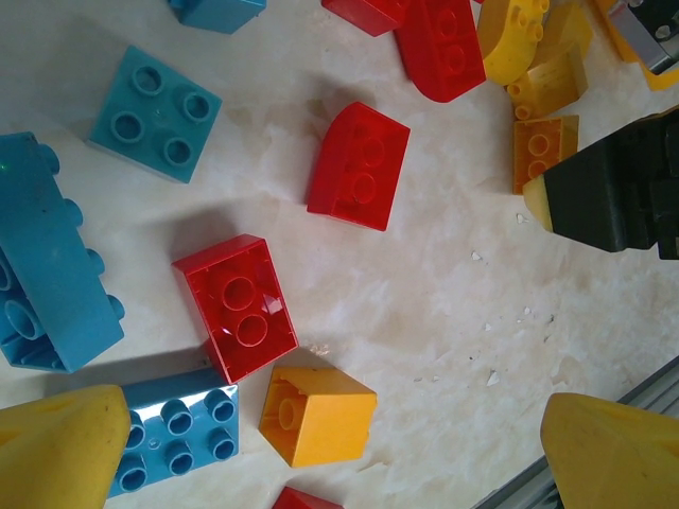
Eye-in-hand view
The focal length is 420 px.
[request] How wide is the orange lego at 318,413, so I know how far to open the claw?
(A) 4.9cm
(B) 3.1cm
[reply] (A) 4.9cm
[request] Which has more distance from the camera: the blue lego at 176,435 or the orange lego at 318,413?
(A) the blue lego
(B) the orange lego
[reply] (B) the orange lego
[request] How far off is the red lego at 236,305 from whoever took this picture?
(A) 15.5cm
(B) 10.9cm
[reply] (A) 15.5cm
